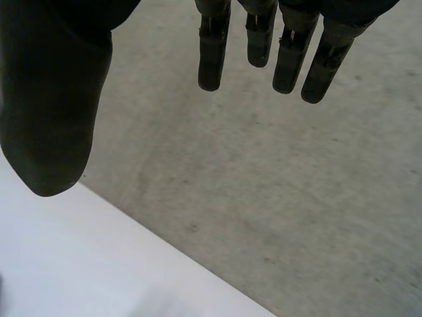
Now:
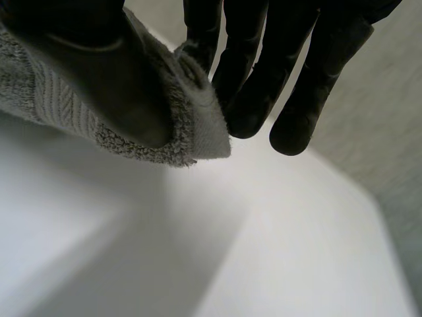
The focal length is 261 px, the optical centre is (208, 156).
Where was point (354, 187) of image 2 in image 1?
out of view
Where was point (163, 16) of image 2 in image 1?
[99, 176]
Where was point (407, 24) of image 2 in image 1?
[317, 189]
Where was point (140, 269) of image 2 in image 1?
out of view
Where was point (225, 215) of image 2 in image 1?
out of view
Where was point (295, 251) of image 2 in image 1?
out of view
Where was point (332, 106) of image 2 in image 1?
[272, 260]
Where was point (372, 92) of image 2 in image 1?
[304, 245]
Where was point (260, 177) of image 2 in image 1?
out of view
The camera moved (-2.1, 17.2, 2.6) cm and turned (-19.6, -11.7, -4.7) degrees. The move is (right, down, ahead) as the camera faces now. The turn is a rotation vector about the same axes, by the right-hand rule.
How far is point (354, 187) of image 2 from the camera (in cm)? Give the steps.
Match in image 1: out of view, so can't triangulate
Depth ≈ 60.7 cm
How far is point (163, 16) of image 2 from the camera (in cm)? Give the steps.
Match in image 1: (99, 176)
Lens distortion: small
Without the rotation = (99, 176) rotated by (19.6, 11.7, 4.7) degrees = (157, 80)
Disparity in y = 80 − 16 = 64 px
Pixels from centre = 80 − 156 = -76 px
Depth = (focal length × move down − pixels from centre × move ahead) / disparity = (261 × 17.2 − (-76) × 2.6) / 64 = (4489.2 − (-197.6)) / 64 = 4686.8 / 64 = 73.2 cm
